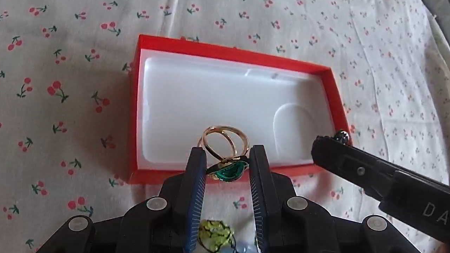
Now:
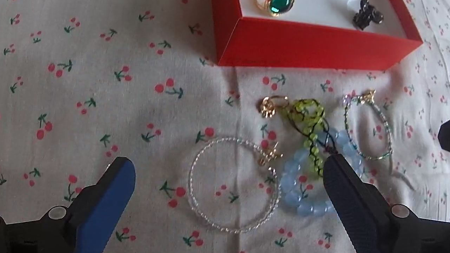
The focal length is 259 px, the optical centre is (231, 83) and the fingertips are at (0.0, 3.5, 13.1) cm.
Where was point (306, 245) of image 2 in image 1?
out of view
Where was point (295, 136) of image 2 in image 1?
[201, 251]
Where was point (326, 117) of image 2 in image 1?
[235, 233]
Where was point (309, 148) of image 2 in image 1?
out of view
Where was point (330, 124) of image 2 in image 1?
[239, 238]
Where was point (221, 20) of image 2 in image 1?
[130, 143]
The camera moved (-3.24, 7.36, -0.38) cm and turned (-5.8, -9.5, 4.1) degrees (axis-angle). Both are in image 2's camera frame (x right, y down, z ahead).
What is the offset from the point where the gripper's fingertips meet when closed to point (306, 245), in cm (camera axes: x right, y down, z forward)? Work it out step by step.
Match in image 1: out of view, so can't triangulate
Estimated depth: about 14.5 cm
Right of the camera: about 5.1 cm
Down from the camera: about 11.1 cm
From the fingertips = (right, down, depth) - fingertips = (5.1, 11.1, 14.5) - (0.0, 3.5, 13.1) = (5.1, 7.6, 1.4) cm
Between the fingers? no
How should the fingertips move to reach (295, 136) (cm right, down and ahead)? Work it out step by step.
Match in image 1: (201, 251)
Lens distortion: too large to triangulate
Estimated depth: about 18.2 cm
Right of the camera: about 4.7 cm
Down from the camera: about 3.9 cm
From the fingertips = (right, down, depth) - fingertips = (4.7, 3.9, 18.2) - (0.0, 3.5, 13.1) = (4.7, 0.4, 5.1) cm
Between the fingers? no
